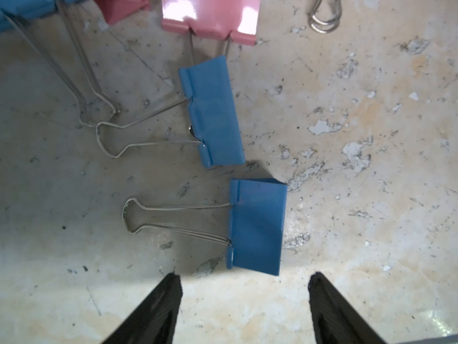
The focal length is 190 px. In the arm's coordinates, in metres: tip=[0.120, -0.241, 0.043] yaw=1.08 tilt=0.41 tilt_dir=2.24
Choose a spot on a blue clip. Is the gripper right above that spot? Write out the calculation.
Blue clip: at (256, 226)
Spot straight below the gripper: (243, 260)
Offset right in the picture: about 0.007 m
Offset up in the picture: about 0.019 m
Picture right, in the arm's axes = (cos(yaw), sin(yaw)) = (cos(1.08), sin(1.08)) = (0.471, 0.882)
Picture up, in the arm's axes = (-sin(yaw), cos(yaw)) = (-0.882, 0.471)
Move = offset right * picture right + offset up * picture up = 0.007 * (0.471, 0.882) + 0.019 * (-0.882, 0.471) = (-0.013, 0.015) m
Goal = tip + move = (0.120, -0.241) + (-0.013, 0.015) = (0.107, -0.226) m
Distance to move = sqrt((-0.013)^2 + 0.015^2) = 0.01985 m
Lined up (within 0.02 m)? 0.01985 < 0.02, so yes
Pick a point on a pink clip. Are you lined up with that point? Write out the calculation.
Pink clip: at (211, 21)
Spot straight below the gripper: (243, 260)
Offset right in the picture: about -0.017 m
Offset up in the picture: about 0.125 m
Picture right, in the arm's axes = (cos(yaw), sin(yaw)) = (cos(1.08), sin(1.08)) = (0.471, 0.882)
Picture up, in the arm's axes = (-sin(yaw), cos(yaw)) = (-0.882, 0.471)
Move = offset right * picture right + offset up * picture up = -0.017 * (0.471, 0.882) + 0.125 * (-0.882, 0.471) = (-0.118, 0.044) m
Goal = tip + move = (0.120, -0.241) + (-0.118, 0.044) = (0.002, -0.197) m
Distance to move = sqrt((-0.118)^2 + 0.044^2) = 0.126 m
Lined up (within 0.02 m)? 0.126 >= 0.02, so no
